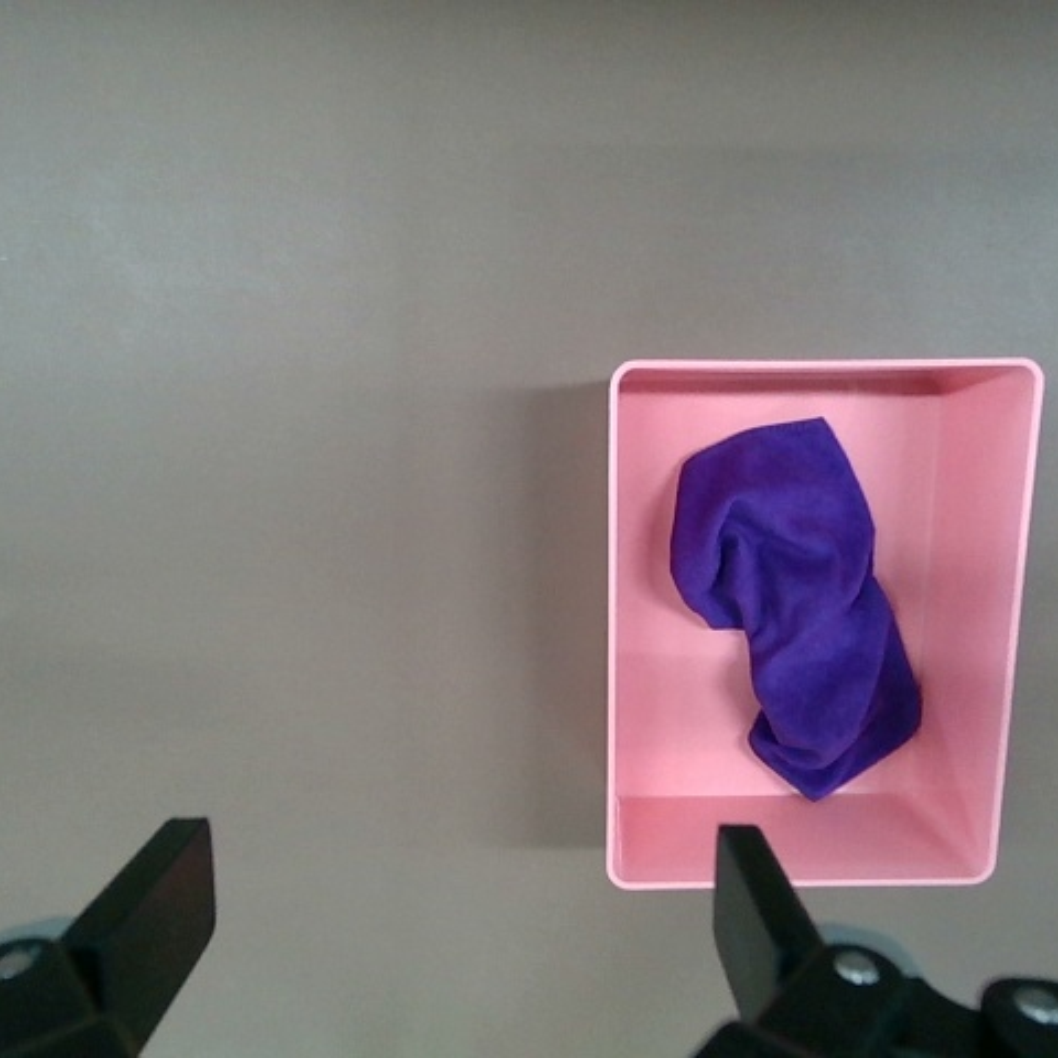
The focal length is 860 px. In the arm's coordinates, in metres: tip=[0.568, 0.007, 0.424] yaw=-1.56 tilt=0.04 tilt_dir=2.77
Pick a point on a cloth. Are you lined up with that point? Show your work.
Cloth: at (772, 530)
Spot straight below the gripper: (517, 525)
Offset right in the picture ≈ 0.167 m
Offset up in the picture ≈ -0.001 m
Picture right, in the arm's axes = (cos(yaw), sin(yaw)) = (cos(-1.56), sin(-1.56)) = (0.011, -1.000)
Picture up, in the arm's axes = (-sin(yaw), cos(yaw)) = (1.000, 0.011)
Move = offset right × picture right + offset up × picture up = 0.167 × (0.011, -1.000) + (-0.001) × (1.000, 0.011) = (0.001, -0.167) m
New position = tip + move = (0.568, 0.007) + (0.001, -0.167) = (0.569, -0.160) m
Distance to move = √(0.001² + (-0.167)²) = 0.167 m
Lined up (within 0.02 m)? 0.167 ≥ 0.02, so no
